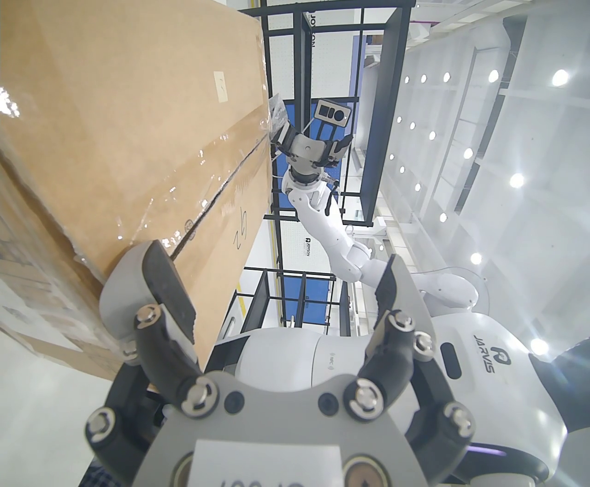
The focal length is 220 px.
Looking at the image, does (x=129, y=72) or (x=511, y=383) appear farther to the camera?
(x=511, y=383)

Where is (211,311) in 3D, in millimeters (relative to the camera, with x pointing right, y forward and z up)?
(-59, 184, -53)

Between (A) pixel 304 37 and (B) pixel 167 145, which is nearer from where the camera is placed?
(B) pixel 167 145

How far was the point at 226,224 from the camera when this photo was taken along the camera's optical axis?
0.20m

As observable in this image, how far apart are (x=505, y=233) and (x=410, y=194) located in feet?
7.86

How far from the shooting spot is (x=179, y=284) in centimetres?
9.6

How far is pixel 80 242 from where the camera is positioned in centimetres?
7.4

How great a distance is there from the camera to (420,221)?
4.93m

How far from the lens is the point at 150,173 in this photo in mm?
104

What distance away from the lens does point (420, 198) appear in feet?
16.31

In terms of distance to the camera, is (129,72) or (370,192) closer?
(129,72)

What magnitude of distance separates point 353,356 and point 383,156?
0.74 m

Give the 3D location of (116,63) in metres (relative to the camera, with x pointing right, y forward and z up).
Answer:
(-0.063, 0.078, 0.070)

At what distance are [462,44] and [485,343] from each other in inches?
240.72

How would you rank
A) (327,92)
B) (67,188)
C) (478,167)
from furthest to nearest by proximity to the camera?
1. (478,167)
2. (327,92)
3. (67,188)

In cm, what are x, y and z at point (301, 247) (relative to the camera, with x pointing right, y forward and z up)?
(31.8, 370.1, -1.4)

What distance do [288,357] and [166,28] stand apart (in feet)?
1.81

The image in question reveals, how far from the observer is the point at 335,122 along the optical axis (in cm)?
40.5

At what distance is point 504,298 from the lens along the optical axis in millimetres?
2999

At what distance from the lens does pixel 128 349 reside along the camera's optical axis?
7.7cm

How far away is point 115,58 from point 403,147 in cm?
670.1

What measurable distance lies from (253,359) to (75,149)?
1.809 ft

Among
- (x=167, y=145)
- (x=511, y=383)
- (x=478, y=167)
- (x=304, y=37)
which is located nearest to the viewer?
(x=167, y=145)
